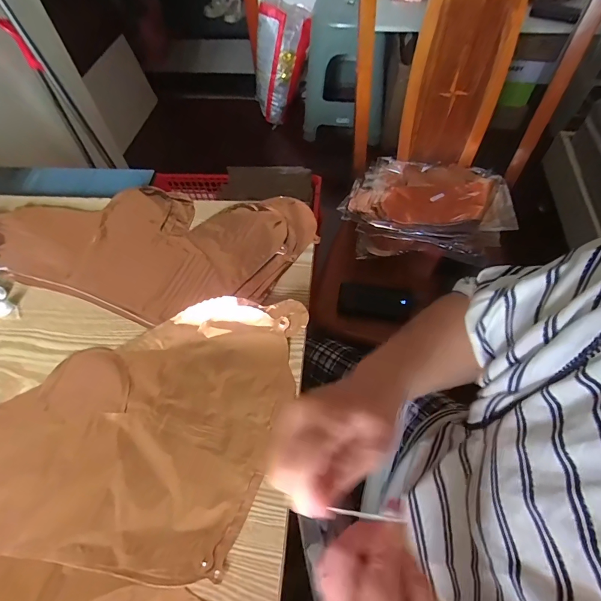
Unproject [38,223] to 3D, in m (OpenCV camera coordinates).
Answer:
(-0.389, -0.114, 0.547)

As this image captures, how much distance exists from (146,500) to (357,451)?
233 millimetres

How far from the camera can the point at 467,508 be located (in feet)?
1.091

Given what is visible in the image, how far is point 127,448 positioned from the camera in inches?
14.52

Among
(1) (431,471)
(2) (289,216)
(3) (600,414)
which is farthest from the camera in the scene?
(2) (289,216)

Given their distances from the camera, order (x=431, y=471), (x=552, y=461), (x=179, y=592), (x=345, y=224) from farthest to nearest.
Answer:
(x=345, y=224) → (x=431, y=471) → (x=179, y=592) → (x=552, y=461)

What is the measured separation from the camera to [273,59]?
1.918 m

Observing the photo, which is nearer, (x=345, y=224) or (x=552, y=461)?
(x=552, y=461)

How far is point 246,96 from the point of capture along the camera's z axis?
7.801 ft

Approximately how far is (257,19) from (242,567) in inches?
89.72

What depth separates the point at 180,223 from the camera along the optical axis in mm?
536

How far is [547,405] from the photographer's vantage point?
0.861 feet

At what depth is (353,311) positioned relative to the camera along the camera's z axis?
826 mm

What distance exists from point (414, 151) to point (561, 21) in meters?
1.429

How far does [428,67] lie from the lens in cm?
89.3

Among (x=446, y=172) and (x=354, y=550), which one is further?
(x=446, y=172)

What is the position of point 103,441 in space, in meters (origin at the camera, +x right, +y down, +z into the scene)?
(-0.200, 0.143, 0.374)

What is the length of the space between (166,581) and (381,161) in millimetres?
940

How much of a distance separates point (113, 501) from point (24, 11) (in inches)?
55.77

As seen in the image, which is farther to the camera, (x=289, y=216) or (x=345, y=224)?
(x=345, y=224)

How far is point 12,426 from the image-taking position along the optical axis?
390mm

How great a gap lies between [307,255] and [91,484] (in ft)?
1.132

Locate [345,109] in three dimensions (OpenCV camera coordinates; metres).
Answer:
(0.229, -0.977, 1.882)
